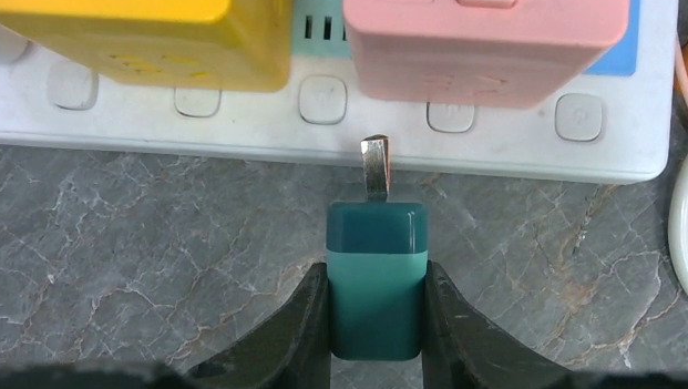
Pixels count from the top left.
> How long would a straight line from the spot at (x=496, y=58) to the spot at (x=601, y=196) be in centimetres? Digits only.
9.9
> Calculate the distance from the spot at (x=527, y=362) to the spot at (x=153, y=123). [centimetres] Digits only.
14.4
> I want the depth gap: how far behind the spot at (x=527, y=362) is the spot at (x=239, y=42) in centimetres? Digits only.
4.4
